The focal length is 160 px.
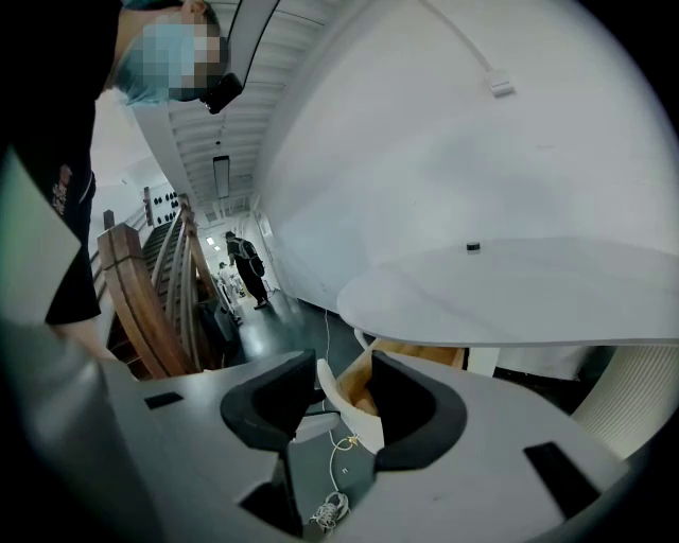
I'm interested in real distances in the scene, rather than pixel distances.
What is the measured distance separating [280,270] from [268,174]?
70.17 inches

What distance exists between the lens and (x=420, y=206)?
67.9 centimetres

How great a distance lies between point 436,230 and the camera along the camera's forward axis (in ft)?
2.173

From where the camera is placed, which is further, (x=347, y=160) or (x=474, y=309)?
(x=347, y=160)

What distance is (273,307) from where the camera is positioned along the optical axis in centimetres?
290.3

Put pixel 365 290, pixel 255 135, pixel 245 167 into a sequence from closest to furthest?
pixel 365 290, pixel 255 135, pixel 245 167

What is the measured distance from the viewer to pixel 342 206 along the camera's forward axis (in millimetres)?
1090

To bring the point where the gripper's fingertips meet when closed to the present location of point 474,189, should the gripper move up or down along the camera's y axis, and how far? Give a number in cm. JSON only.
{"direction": "up", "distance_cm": 36.9}

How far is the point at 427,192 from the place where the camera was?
63.1 centimetres

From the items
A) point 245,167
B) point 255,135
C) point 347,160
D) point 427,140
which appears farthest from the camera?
point 245,167

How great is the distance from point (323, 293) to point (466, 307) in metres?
1.704

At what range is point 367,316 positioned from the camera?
325 mm

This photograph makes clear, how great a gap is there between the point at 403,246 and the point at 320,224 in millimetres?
805

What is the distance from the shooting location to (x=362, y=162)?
2.707ft

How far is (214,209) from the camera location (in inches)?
113.55

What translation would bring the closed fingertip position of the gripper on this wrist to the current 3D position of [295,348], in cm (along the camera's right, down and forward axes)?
(-46.7, 74.0, 139.8)

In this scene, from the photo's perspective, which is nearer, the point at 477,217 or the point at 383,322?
the point at 383,322

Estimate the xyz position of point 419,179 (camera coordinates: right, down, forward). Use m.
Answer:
(0.356, -0.418, 0.633)

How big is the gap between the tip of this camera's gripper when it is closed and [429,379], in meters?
0.065

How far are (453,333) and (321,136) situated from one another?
135.5 cm

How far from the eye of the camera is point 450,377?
0.063 m

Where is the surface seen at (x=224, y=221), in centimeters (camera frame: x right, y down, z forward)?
(-298.6, -126.5, 343.7)

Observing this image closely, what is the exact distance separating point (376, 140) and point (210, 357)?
216.1cm

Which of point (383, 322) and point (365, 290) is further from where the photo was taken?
point (365, 290)

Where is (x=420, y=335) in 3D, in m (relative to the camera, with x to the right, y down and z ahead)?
(0.121, 0.100, 0.222)

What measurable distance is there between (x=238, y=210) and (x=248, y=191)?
0.918m

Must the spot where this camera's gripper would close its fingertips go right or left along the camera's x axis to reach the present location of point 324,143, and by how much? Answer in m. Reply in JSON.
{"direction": "left", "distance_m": 0.122}
